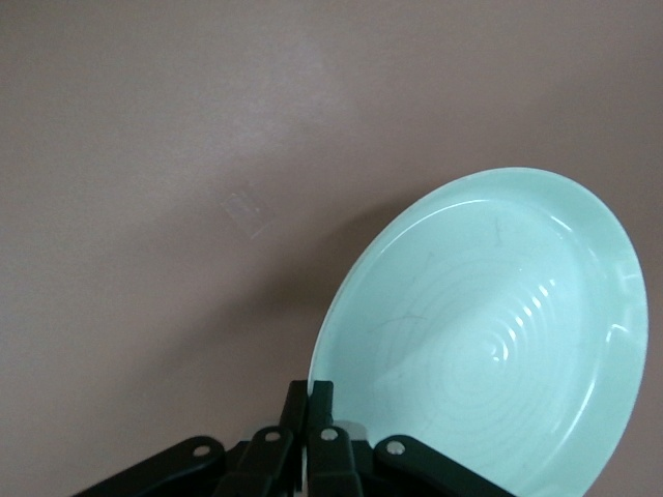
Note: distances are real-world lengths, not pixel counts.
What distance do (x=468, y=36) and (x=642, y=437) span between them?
36.3 cm

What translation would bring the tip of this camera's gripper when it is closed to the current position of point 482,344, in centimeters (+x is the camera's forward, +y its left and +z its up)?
(2.1, -7.9, 2.0)

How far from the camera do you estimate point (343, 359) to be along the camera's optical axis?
16.4 centimetres

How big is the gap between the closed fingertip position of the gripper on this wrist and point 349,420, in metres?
0.019

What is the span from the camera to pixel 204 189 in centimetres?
25.1

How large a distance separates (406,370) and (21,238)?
0.240 metres

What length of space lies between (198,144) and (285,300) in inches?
4.53

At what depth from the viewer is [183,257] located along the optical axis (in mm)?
259

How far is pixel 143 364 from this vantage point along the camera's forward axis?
0.271 meters

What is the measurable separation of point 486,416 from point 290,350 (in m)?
0.138

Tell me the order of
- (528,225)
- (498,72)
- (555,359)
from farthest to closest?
(498,72) > (555,359) > (528,225)

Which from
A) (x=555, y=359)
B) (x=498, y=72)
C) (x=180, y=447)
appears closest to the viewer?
(x=180, y=447)

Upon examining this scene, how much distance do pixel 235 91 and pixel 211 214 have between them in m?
0.077

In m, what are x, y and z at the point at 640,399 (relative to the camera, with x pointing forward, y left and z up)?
(0.337, -0.259, -0.124)

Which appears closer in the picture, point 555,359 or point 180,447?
point 180,447

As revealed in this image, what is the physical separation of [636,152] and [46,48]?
15.21 inches

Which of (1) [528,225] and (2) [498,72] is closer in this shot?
(1) [528,225]

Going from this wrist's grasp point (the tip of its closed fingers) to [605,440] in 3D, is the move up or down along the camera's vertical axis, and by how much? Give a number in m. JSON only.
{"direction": "down", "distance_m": 0.032}

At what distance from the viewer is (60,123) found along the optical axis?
232 mm

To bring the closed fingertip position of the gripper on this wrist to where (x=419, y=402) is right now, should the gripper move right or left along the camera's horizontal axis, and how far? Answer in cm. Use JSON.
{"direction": "right", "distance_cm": 4.8}

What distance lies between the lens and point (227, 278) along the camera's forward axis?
26.6 centimetres

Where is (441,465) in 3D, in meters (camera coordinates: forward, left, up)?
(0.102, -0.027, -0.054)

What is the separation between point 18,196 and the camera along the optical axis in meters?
0.237

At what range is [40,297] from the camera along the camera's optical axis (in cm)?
25.2

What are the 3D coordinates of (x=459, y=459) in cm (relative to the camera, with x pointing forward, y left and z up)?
(19.3, -6.0, -10.0)

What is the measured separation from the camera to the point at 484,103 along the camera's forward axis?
0.864ft

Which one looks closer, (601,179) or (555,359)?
(555,359)
